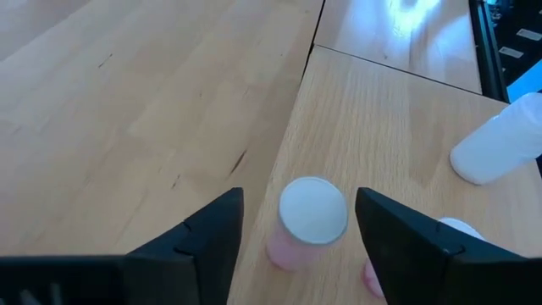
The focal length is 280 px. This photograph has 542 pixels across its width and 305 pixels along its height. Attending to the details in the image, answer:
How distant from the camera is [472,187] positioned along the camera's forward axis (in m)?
0.195

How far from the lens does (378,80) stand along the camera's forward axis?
0.243 metres

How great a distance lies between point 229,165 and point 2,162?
16.5cm

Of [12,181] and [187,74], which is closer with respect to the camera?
[12,181]

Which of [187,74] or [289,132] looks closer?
[289,132]

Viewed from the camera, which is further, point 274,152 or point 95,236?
point 274,152

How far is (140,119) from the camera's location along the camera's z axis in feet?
0.781

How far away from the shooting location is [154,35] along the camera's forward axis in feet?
0.978

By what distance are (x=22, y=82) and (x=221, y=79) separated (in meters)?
0.174

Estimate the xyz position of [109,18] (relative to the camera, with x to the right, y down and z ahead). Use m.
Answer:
(-0.182, -0.152, 0.302)

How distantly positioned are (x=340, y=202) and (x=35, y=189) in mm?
216

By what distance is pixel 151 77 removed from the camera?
26.6 cm

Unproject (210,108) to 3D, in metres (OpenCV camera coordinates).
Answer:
(-0.059, -0.043, 0.256)

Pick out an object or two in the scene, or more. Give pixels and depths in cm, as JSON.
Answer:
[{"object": "shelf", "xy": [398, 119], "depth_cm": 22.1}]

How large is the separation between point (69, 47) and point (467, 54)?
483mm

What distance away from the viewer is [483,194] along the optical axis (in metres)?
0.193

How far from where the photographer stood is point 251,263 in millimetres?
147

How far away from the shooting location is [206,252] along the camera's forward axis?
0.217ft
